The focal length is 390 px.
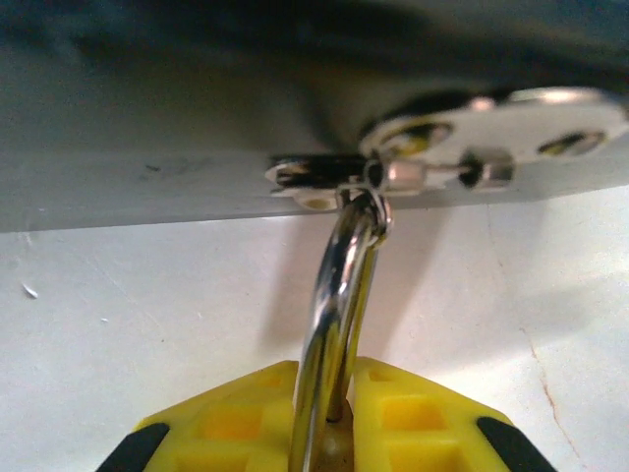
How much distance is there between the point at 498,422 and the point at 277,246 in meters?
0.063

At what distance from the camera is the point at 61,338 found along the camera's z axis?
82 millimetres

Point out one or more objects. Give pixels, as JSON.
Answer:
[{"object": "padlock", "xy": [341, 296]}]

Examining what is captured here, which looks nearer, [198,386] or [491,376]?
[198,386]

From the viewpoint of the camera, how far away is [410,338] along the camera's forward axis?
0.117 metres

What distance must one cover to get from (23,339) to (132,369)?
0.074 feet

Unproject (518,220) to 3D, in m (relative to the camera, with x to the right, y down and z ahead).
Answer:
(0.074, -0.005, 0.139)

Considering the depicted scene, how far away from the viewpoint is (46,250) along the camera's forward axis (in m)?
0.083

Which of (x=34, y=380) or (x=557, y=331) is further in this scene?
(x=557, y=331)

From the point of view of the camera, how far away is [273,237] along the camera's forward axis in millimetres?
103

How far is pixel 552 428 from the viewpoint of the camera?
13.8cm

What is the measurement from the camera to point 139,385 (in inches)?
3.44

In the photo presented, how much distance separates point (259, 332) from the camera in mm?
99

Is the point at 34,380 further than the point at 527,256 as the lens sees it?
No

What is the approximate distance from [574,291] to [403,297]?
0.263ft

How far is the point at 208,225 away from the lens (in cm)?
9.6

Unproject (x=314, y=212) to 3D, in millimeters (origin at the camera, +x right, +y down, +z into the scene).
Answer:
(0, -6, 107)

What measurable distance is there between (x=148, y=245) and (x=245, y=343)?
0.111 ft
